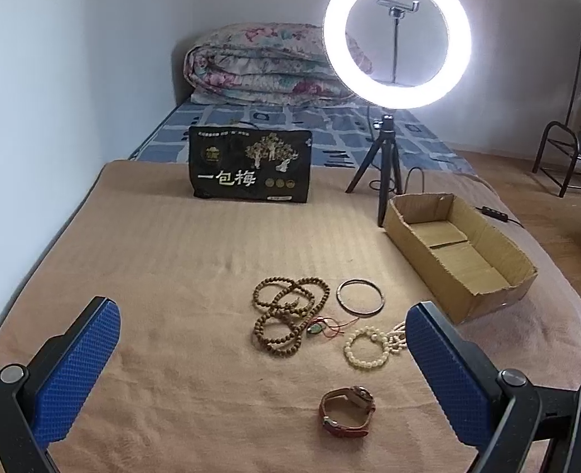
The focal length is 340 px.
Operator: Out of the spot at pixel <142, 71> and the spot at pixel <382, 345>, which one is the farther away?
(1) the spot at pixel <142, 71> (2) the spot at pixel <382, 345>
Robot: (1) the spot at pixel <142, 71>
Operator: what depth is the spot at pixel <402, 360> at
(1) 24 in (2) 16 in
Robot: (2) 16 in
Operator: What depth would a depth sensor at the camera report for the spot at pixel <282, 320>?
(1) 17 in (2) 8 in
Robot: (1) 17 in
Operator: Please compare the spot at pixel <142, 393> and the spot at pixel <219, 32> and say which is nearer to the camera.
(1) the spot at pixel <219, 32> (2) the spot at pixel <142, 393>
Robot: (2) the spot at pixel <142, 393>
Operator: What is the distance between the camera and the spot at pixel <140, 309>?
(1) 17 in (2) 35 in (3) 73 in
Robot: (1) 17 in
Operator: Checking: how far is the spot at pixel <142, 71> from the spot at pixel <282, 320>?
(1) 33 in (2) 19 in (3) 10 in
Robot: (1) 33 in
